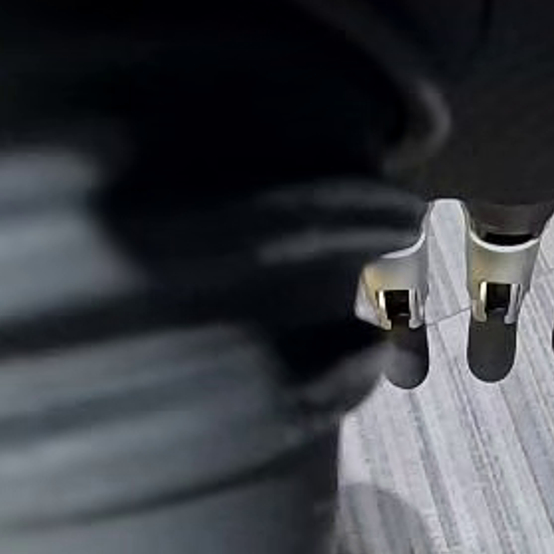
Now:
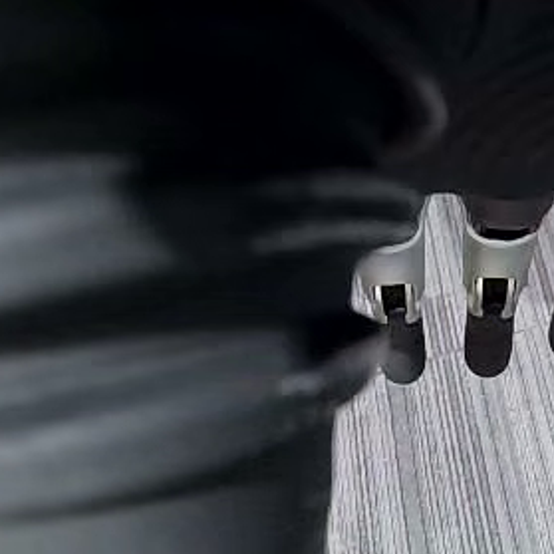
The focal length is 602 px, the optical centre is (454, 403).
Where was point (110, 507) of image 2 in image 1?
on the gripper
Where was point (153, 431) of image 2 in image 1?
on the gripper
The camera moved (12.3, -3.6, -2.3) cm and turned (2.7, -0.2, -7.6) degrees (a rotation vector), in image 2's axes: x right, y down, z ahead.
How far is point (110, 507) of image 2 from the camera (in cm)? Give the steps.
Same point in image 1: it moves with the camera, so can't triangulate
Depth ≈ 5.2 cm
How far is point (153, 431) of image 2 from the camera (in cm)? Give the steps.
Same point in image 1: it moves with the camera, so can't triangulate
Depth ≈ 5.1 cm
